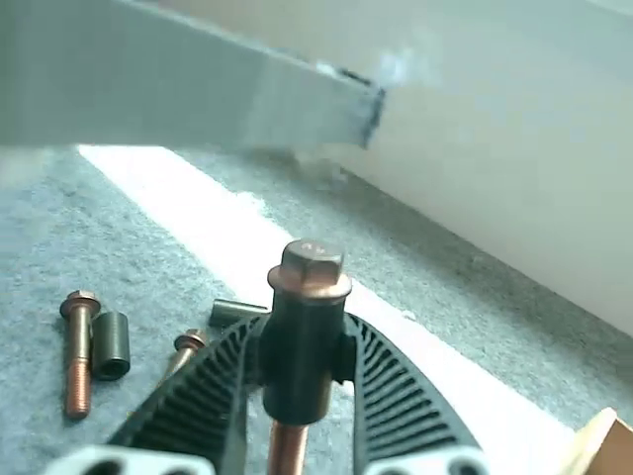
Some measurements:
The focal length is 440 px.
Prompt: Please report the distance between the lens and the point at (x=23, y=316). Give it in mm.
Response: The point at (x=23, y=316) sits about 245 mm away.

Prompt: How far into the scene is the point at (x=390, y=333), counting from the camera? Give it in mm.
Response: That's 323 mm.

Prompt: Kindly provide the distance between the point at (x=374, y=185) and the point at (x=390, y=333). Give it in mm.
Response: Around 247 mm, point to point.

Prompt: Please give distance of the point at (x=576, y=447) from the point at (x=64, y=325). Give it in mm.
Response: It comes to 288 mm.

